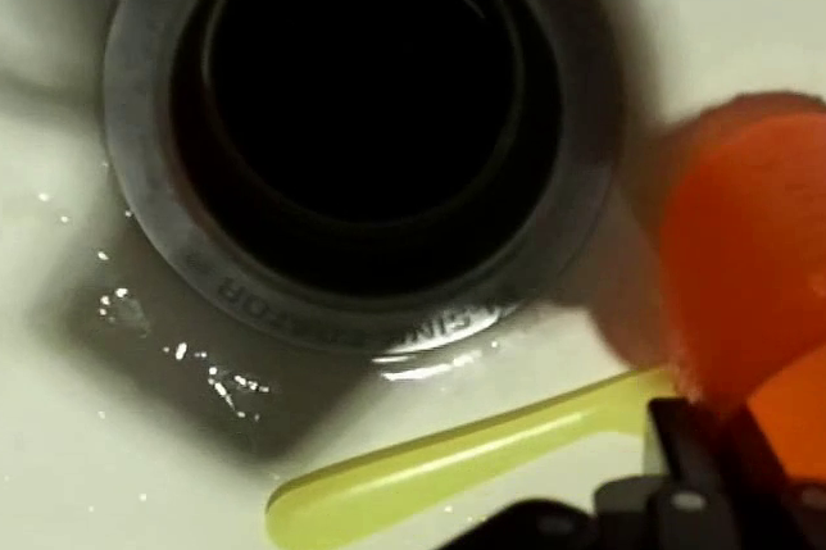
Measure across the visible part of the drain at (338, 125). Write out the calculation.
True span ≈ 11.2 cm
Edges: (107, 125), (620, 125)
Apparent span = 620 - 107 = 513 px
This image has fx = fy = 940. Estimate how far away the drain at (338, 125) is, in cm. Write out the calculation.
Depth = focal length * true span / apparent span = 940 * 11.2 / 513 = 20.5 cm
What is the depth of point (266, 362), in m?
0.230
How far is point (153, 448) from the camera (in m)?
0.234
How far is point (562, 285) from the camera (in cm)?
23.7
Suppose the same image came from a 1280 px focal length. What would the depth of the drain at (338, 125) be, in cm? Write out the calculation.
Depth = focal length * true span / apparent span = 1280 * 11.2 / 513 = 27.9 cm
